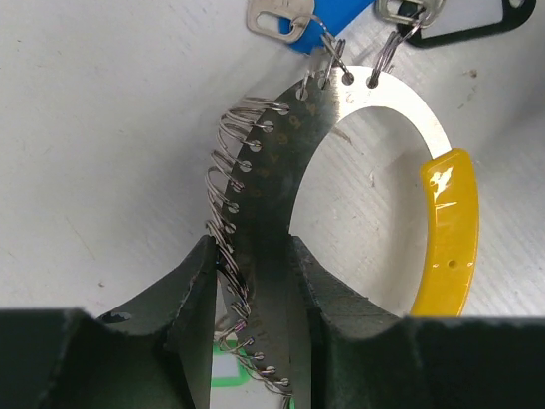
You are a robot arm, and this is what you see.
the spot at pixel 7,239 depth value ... 7 inches
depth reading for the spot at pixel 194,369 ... 3 inches
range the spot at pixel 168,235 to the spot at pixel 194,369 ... 4 inches
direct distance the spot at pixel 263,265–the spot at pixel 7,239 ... 5 inches
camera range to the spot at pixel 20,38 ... 6 inches
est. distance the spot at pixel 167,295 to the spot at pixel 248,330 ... 3 inches
